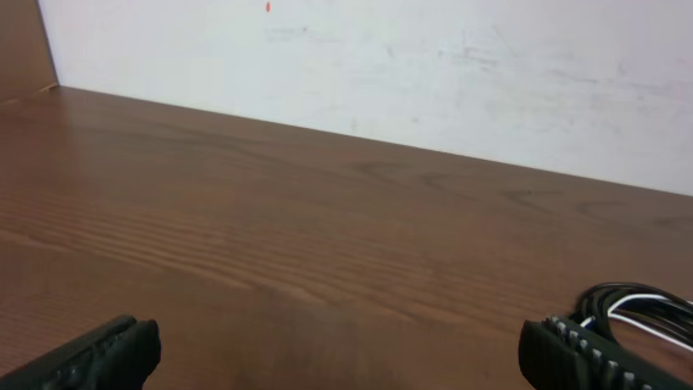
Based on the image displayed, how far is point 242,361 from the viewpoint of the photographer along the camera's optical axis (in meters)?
0.268

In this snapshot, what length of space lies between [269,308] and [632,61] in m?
0.555

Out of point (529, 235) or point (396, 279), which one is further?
point (529, 235)

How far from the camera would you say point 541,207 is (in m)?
0.502

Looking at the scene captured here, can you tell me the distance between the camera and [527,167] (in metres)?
0.606

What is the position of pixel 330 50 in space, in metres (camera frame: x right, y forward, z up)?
(-0.023, 0.566, 0.206)

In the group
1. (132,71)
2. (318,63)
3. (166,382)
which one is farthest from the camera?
(132,71)

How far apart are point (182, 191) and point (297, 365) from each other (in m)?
0.250

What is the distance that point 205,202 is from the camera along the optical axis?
420 millimetres

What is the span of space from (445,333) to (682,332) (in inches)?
8.19

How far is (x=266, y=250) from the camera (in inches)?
14.47

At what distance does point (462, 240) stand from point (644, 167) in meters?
0.375

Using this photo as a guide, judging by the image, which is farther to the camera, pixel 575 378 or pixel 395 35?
pixel 395 35

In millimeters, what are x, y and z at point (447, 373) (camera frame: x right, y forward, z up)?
(72, 280, -127)

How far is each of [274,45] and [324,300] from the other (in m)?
0.401

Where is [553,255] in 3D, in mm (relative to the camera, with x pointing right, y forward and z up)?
(220, 420, -64)

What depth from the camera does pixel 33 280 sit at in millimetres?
302

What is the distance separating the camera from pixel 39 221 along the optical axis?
0.362 metres

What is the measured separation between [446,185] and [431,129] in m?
0.120

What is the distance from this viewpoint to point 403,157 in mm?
578

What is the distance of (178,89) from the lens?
0.628 m

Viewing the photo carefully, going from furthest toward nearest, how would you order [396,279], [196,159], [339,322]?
1. [196,159]
2. [396,279]
3. [339,322]

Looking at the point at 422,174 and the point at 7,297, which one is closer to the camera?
the point at 7,297
